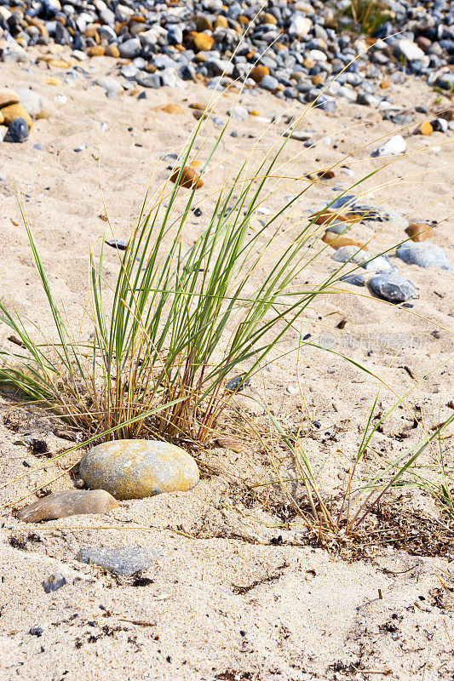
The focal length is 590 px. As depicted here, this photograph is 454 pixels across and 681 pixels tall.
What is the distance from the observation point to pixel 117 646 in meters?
1.10

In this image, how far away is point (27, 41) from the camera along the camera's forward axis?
522 cm

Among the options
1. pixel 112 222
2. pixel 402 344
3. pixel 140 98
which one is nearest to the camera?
pixel 402 344

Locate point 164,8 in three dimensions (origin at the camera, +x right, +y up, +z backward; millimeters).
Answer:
(-665, 3549, -6281)

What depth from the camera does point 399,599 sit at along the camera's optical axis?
1.29m

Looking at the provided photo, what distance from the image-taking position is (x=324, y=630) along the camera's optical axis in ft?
3.98

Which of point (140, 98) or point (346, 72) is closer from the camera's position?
point (140, 98)

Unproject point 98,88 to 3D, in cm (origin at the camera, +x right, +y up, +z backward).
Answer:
(-103, 202, -470)

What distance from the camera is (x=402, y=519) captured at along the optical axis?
1580 millimetres

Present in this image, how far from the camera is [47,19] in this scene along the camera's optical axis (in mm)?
5641

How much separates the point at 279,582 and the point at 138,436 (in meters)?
0.61

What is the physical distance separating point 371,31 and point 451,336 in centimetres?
589

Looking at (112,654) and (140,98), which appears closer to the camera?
(112,654)

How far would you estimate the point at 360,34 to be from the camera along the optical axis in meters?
6.93

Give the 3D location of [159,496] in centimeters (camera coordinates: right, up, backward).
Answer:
(-18, -41, -153)

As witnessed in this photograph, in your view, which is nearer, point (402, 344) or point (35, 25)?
point (402, 344)

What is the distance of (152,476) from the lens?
5.05ft

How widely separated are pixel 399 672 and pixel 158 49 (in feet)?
18.7

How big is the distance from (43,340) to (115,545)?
97cm

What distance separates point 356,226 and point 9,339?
83.6 inches

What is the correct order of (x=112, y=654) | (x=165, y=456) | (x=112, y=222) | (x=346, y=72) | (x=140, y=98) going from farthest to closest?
(x=346, y=72)
(x=140, y=98)
(x=112, y=222)
(x=165, y=456)
(x=112, y=654)

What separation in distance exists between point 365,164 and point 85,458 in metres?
3.44

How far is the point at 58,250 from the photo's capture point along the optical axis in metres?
2.76
